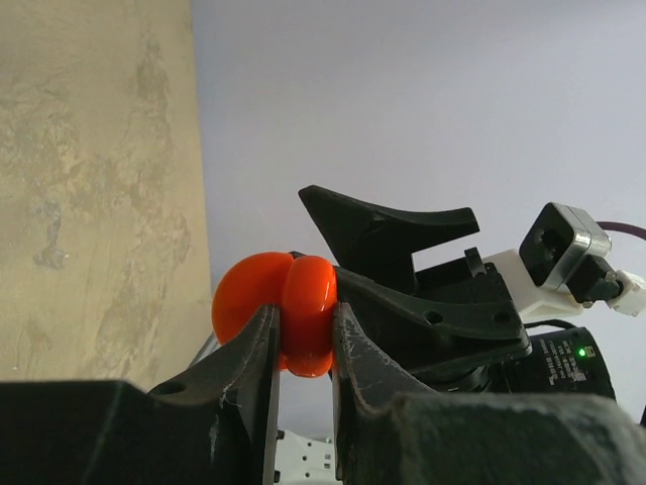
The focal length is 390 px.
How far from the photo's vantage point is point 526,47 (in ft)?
2.002

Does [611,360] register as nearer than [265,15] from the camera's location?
No

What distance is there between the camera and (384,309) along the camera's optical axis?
7.74 inches

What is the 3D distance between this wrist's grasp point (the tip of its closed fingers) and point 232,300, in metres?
0.032

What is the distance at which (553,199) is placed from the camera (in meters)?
0.677

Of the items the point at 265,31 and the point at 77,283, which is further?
the point at 265,31

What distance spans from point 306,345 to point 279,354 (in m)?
0.017

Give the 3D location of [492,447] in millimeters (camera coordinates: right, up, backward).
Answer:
(13, -16, -30)

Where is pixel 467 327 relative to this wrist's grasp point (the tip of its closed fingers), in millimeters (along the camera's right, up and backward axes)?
(75, -14, -39)

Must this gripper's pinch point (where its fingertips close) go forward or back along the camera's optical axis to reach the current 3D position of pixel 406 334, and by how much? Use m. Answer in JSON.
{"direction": "forward", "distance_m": 0.055}

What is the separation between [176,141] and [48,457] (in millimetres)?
570

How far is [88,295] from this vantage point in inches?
14.35

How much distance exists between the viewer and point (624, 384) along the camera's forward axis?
811 mm

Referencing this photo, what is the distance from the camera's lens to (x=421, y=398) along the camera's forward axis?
0.108ft

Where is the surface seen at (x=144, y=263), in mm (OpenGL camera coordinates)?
(-220, -21, -468)

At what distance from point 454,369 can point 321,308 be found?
9.6 cm

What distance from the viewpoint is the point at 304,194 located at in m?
0.256

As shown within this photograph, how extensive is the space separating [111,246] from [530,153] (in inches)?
25.10

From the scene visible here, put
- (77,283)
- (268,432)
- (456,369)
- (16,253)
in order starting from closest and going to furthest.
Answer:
(268,432)
(456,369)
(16,253)
(77,283)

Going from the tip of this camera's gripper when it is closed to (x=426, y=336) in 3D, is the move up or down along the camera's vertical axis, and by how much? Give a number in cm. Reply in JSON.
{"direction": "down", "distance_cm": 2.1}

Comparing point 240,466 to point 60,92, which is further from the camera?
point 60,92

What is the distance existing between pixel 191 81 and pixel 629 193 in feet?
2.467

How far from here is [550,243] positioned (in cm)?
22.7

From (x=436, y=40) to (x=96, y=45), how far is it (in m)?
0.477

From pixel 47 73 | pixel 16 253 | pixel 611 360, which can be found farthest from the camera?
pixel 611 360

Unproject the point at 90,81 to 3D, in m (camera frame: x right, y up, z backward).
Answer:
(-0.220, 0.152, -0.359)

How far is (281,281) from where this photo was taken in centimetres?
15.8
